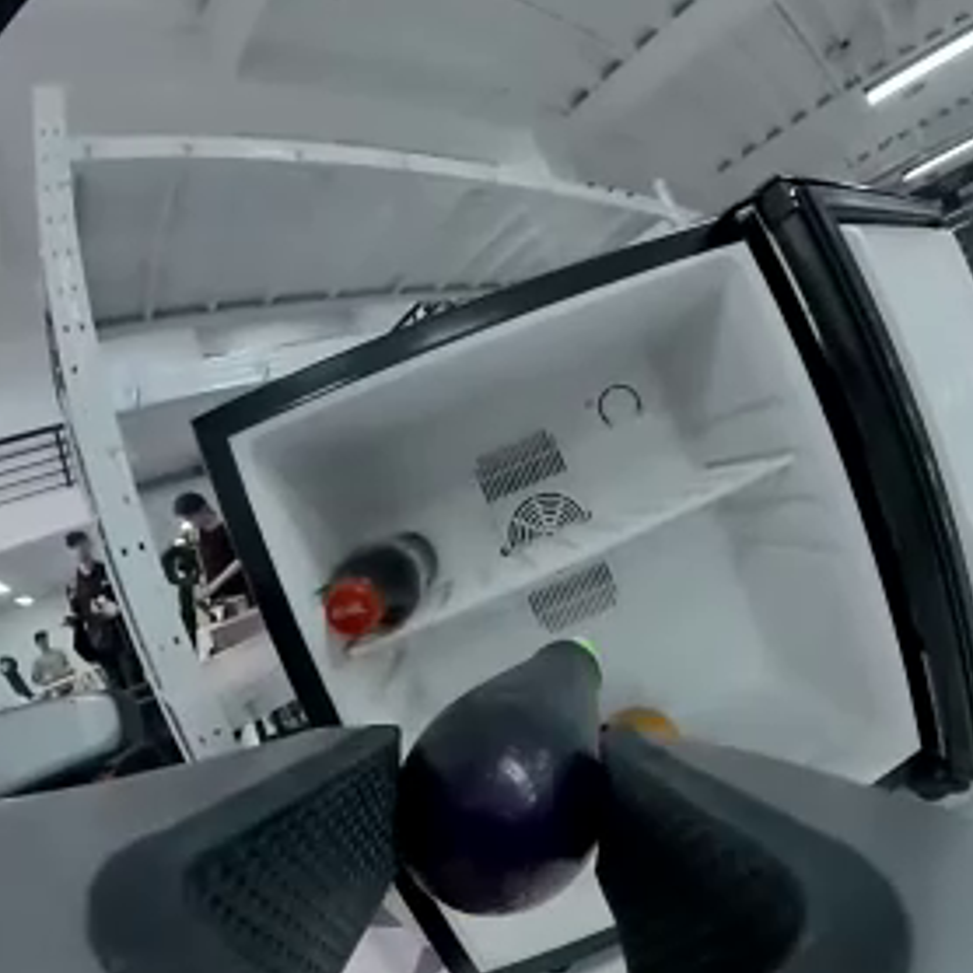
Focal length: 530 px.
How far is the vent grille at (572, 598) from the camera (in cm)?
54.8
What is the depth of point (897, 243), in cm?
37.7
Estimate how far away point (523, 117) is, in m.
2.351
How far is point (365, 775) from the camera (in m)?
0.093
